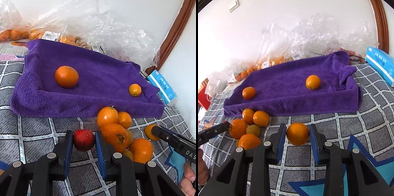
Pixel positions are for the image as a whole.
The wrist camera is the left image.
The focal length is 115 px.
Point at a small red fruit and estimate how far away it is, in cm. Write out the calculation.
Location: (84, 139)
Edges: (84, 129), (84, 152)
Apparent size = 152 - 129 = 23 px
Actual size ≈ 2.4 cm
Distance = focal length · actual size / apparent size = 115 · 2.4 / 23 = 12.0 cm
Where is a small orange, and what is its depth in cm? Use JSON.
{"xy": [135, 90], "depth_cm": 26.9}
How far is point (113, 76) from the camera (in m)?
0.31
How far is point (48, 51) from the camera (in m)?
0.24
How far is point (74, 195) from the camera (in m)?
0.09
